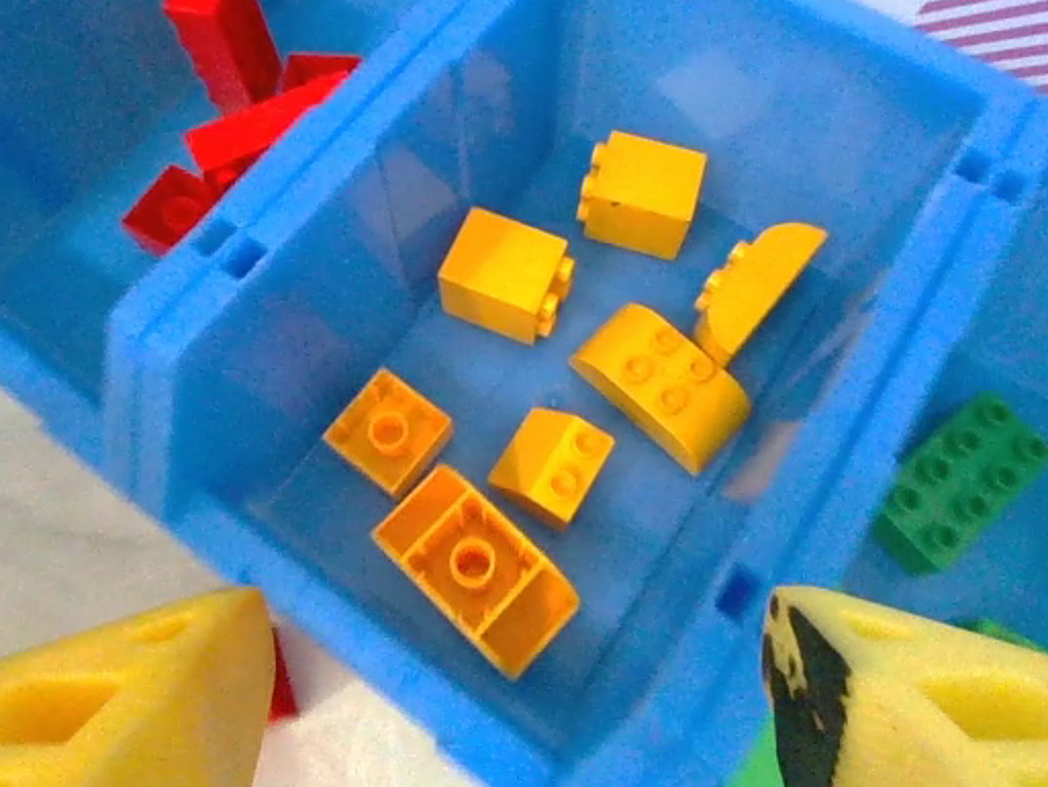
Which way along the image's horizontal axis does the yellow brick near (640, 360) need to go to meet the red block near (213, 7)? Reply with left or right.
left
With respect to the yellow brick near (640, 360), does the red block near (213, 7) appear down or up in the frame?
up
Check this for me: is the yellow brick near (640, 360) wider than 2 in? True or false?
false
